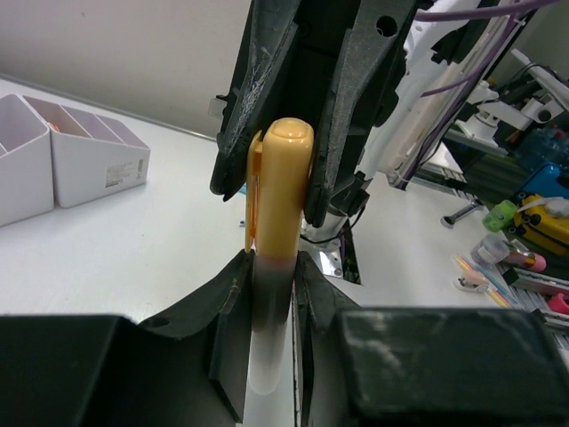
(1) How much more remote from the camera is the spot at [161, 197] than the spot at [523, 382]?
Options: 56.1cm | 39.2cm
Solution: 56.1cm
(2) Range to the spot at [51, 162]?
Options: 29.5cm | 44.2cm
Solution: 44.2cm
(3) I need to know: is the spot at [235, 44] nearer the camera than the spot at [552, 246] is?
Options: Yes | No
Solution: Yes
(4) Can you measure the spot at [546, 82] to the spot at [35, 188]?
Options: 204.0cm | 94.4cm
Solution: 94.4cm
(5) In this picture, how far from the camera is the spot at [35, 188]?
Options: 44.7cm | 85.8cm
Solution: 44.7cm
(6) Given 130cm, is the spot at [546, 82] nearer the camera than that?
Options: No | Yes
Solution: Yes
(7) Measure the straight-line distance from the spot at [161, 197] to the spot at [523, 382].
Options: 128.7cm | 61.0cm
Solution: 61.0cm
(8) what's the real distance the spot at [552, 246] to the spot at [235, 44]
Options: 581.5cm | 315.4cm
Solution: 315.4cm
